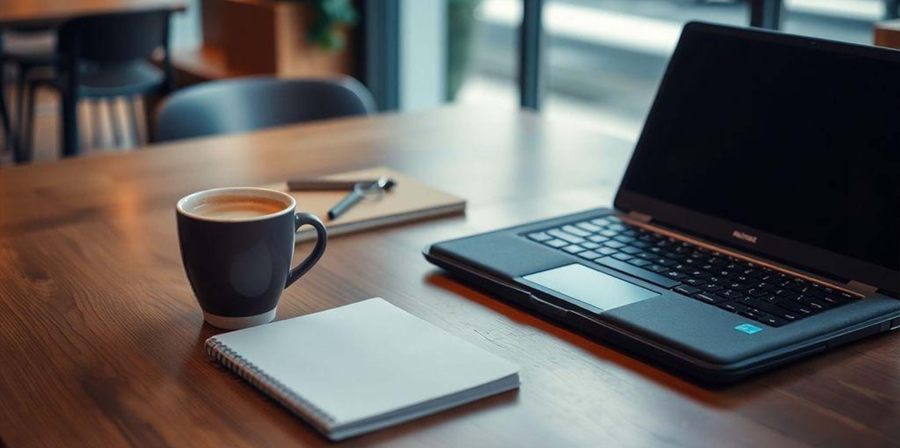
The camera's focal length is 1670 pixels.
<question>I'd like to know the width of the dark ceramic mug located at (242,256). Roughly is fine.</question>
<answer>roughly 9 cm</answer>
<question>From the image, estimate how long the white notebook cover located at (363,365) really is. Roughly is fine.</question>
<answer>roughly 21 cm</answer>
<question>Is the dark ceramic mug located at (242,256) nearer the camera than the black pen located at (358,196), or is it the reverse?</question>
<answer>the dark ceramic mug</answer>
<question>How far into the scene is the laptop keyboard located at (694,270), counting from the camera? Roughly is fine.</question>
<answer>roughly 125 cm</answer>
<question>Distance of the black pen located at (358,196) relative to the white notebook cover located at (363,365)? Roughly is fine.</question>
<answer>roughly 39 cm</answer>
